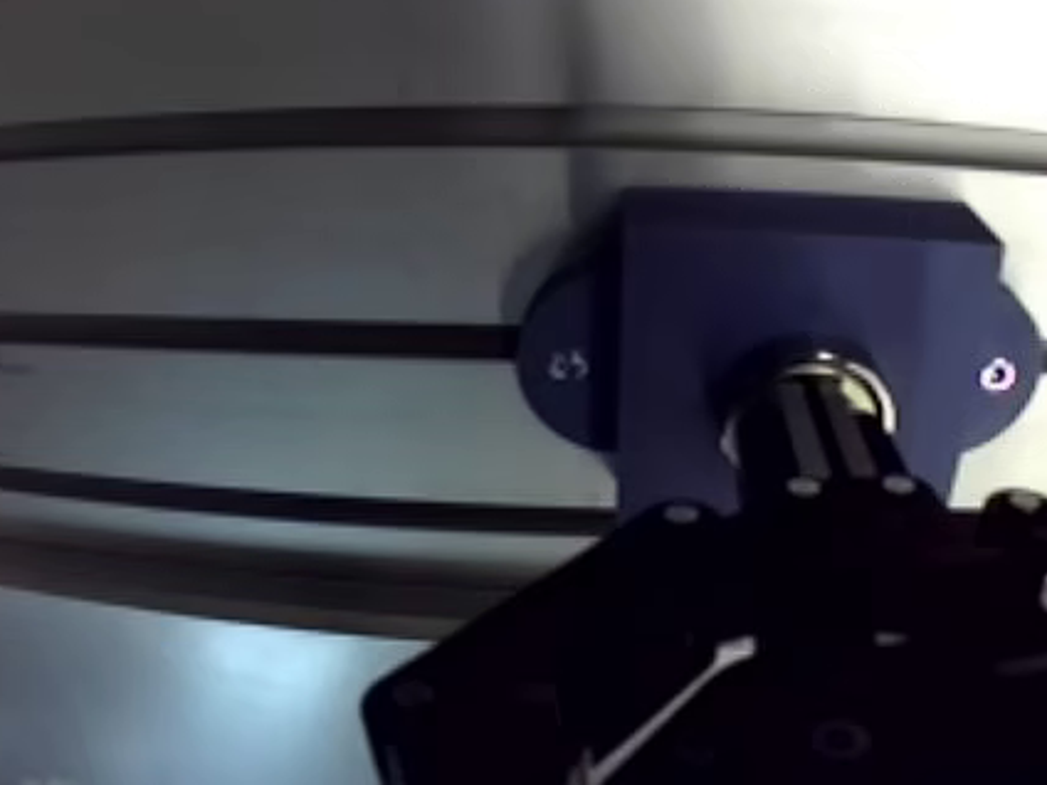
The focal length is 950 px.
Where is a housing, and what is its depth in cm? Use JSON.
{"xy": [796, 265], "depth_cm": 18.1}
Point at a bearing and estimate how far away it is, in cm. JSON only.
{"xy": [843, 369], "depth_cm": 18.0}
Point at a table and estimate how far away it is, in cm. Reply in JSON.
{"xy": [216, 228], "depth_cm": 19.9}
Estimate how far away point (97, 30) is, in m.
0.178
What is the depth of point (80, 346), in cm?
21.3
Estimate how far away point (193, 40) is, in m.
0.180
